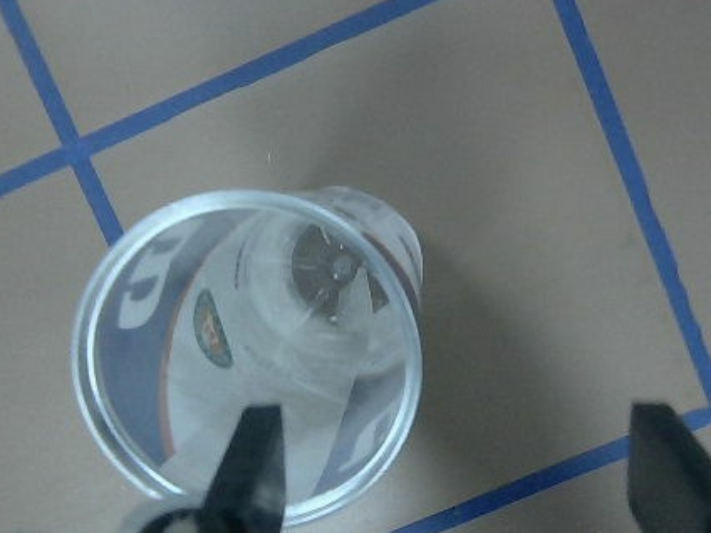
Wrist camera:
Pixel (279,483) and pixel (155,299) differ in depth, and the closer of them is pixel (279,483).
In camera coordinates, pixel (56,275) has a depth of 39.4 cm.
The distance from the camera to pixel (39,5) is 38.0 cm.
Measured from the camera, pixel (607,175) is 36.6 cm away.
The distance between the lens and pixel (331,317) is 38.3 cm.
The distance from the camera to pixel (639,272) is 36.9 cm.
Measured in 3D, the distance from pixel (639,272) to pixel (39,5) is 31.4 cm.
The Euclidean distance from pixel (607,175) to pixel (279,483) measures 27.0 cm.
